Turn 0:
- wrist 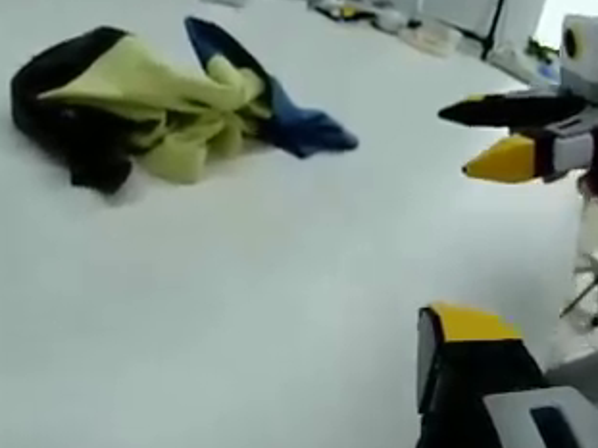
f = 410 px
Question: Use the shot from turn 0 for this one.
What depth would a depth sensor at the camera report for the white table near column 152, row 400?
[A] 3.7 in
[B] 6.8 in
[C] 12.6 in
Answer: [B] 6.8 in

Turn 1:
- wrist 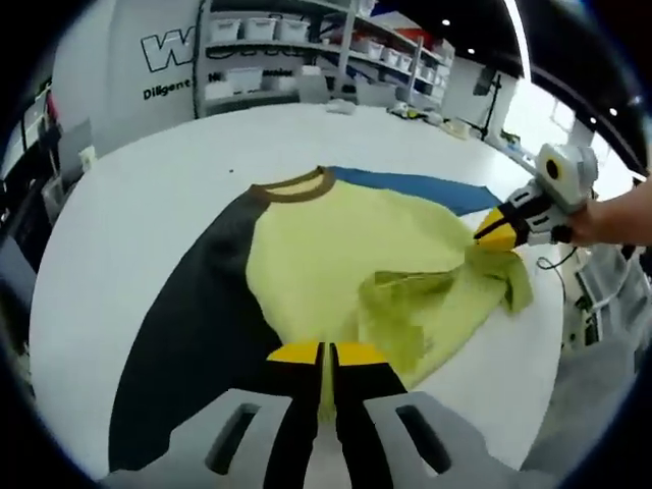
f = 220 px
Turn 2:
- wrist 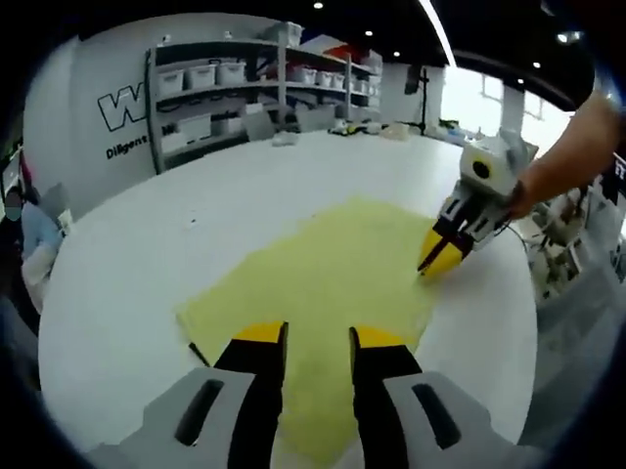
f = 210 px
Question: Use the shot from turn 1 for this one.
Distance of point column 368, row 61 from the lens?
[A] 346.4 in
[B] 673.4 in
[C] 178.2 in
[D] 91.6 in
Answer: [D] 91.6 in

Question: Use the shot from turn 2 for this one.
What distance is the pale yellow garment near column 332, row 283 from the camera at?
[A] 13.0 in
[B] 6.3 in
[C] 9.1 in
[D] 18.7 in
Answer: [C] 9.1 in

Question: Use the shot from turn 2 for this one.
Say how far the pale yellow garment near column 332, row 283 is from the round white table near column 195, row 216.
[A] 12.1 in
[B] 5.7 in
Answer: [A] 12.1 in

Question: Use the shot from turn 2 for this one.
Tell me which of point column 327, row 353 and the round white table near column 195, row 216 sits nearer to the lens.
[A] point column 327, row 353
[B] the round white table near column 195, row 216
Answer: [A] point column 327, row 353

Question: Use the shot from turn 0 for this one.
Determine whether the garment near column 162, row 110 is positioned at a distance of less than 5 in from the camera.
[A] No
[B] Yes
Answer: [A] No

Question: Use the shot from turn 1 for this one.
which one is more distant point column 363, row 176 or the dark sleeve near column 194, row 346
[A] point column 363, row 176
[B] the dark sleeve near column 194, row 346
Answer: [A] point column 363, row 176

